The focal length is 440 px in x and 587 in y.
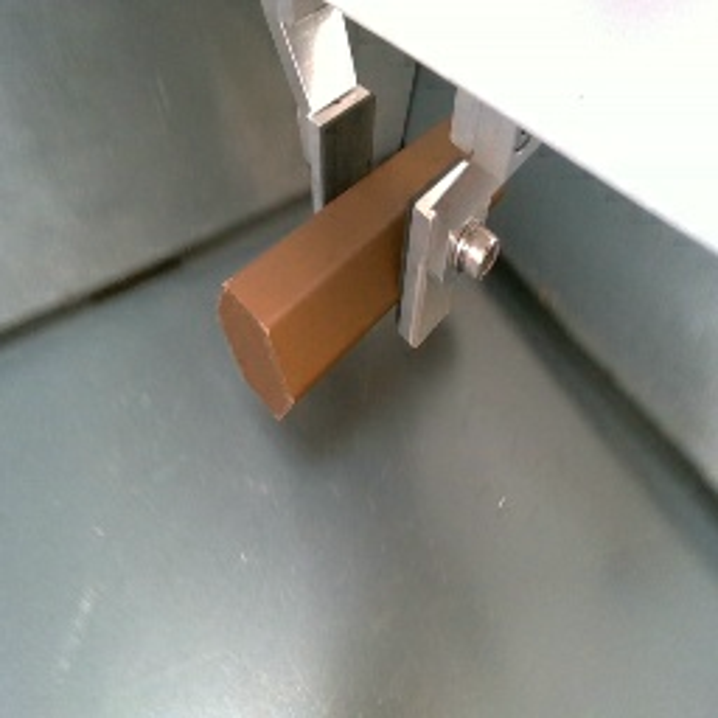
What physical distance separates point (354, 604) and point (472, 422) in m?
0.064

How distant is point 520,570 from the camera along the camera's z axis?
132 mm

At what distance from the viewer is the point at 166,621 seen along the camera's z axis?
0.122 meters

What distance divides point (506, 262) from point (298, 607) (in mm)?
131

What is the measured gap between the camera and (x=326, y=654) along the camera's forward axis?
120mm

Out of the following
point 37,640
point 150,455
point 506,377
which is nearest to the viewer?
point 37,640

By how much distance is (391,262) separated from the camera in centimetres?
13.8

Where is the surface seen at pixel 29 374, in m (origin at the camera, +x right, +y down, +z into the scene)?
(-0.118, 0.003, 0.160)

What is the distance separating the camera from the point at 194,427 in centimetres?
15.2

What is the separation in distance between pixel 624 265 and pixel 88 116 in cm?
20.2

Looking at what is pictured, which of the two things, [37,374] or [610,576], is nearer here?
[610,576]

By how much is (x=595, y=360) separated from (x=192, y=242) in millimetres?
163

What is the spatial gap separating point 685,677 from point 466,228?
4.35 inches

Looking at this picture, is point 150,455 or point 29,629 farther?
point 150,455

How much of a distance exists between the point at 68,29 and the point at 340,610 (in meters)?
0.179

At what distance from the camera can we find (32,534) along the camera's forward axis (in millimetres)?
133

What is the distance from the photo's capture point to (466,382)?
0.542 ft

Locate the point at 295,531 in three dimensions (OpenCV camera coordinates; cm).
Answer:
(-1.7, 3.9, 13.6)

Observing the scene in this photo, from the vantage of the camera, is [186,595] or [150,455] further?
[150,455]

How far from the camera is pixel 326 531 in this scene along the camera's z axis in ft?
0.447

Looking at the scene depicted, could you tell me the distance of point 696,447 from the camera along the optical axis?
13.8 centimetres

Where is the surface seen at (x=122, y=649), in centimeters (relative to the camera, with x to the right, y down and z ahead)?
(-6.2, 5.9, 11.9)

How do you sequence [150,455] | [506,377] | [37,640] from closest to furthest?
[37,640], [150,455], [506,377]
